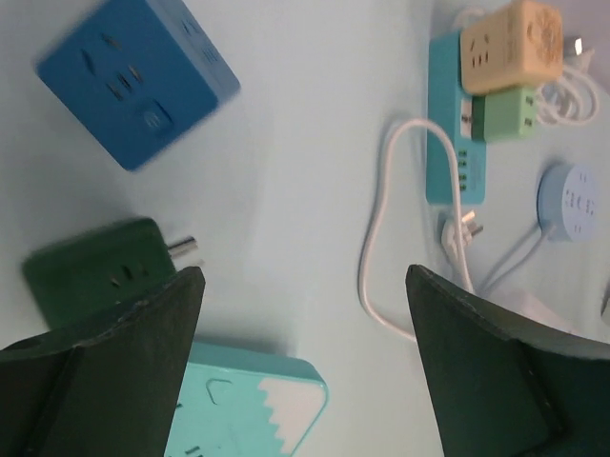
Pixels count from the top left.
> Which thirds line could the blue cube socket reach without crossing the centre of the frame: left or right?
left
> Is the gripper's right side, from the camera's view, the side facing the blue cube socket?
no
> To hold on to the green plug with a single half-width crop, which side should I cut away, right or left?
right
> If you crop this photo a little at a time from the bottom edge, which of the blue cube socket or the green plug gets cut off first?
the green plug
